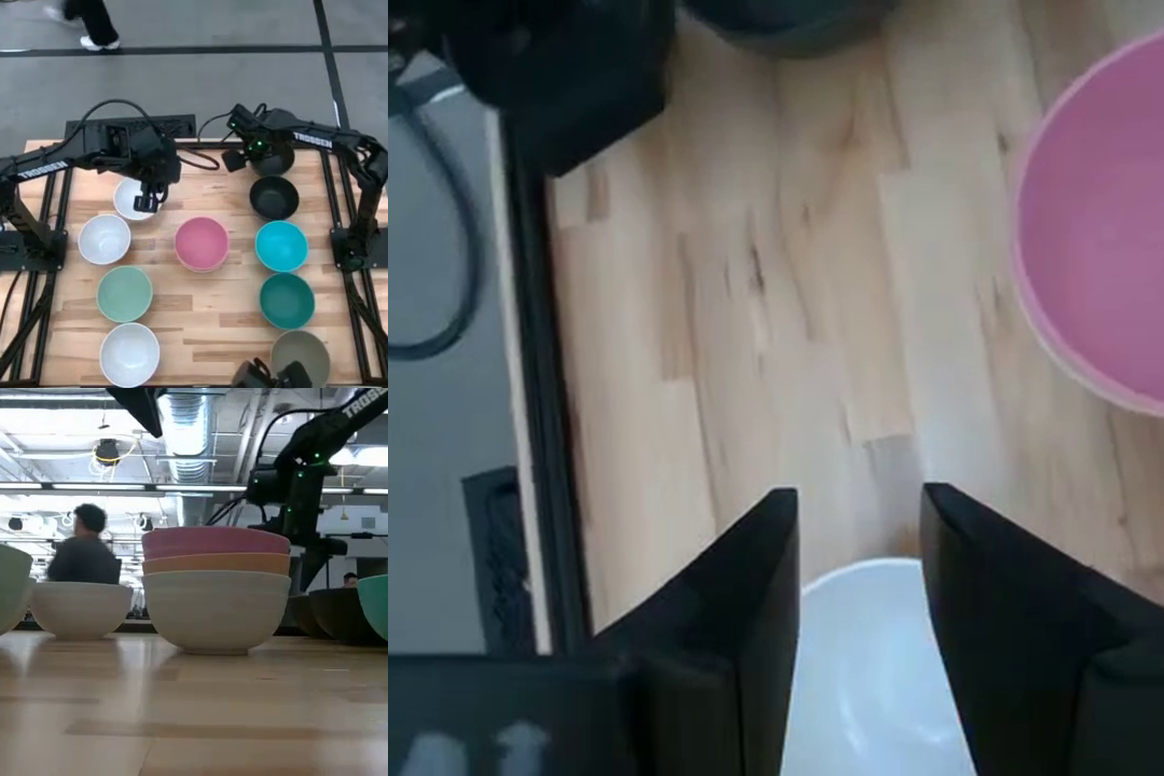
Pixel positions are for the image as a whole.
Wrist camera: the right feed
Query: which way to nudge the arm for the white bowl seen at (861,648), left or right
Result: right
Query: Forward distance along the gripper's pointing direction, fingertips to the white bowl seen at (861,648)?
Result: roughly 20.4 cm
